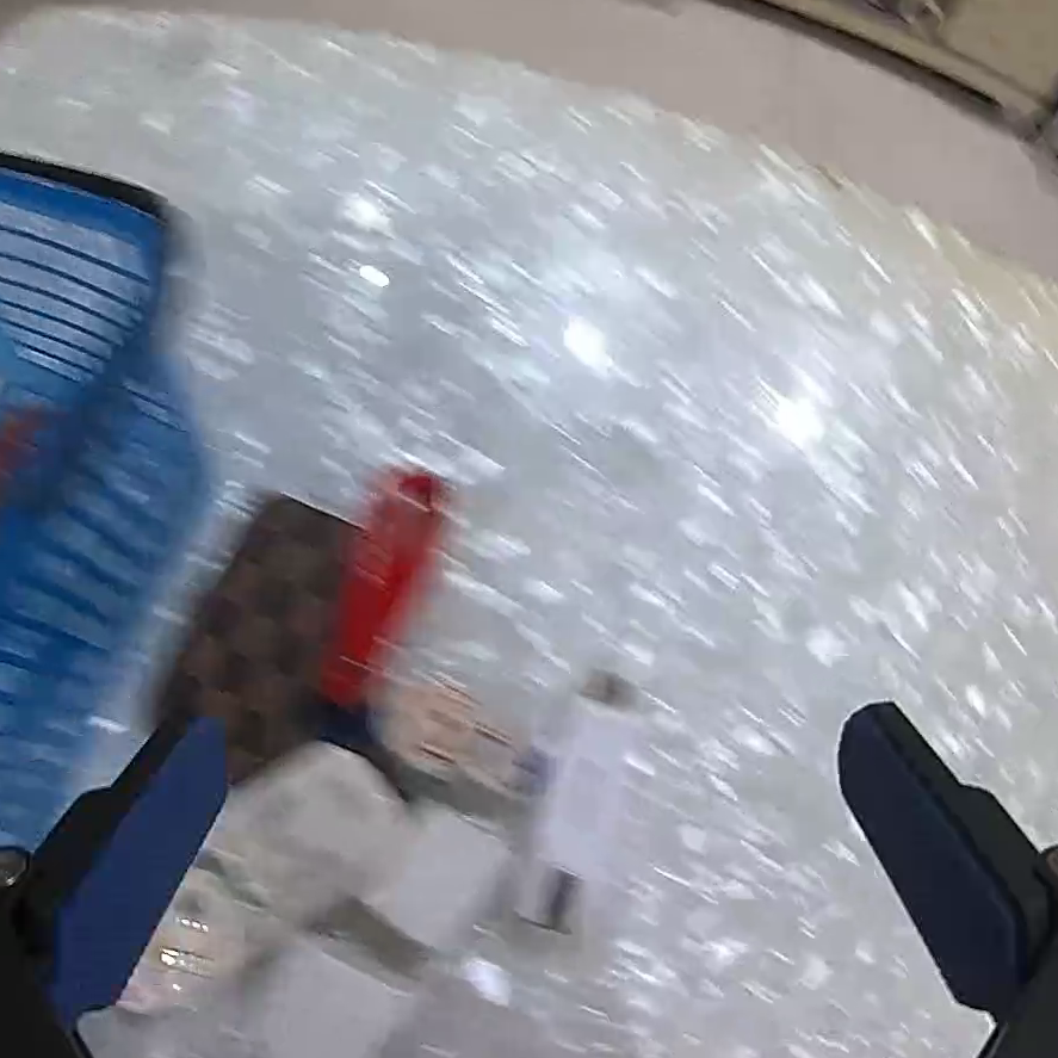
If a sheet were pulled sideways across the picture so it covered the small white bottle at pixel (589, 783) before the brown checkered wallet, which side would it come from, right or left?
Right.
Is a leftward move in the image the correct choice for getting from the brown checkered wallet to the small white bottle at pixel (589, 783)?
No.
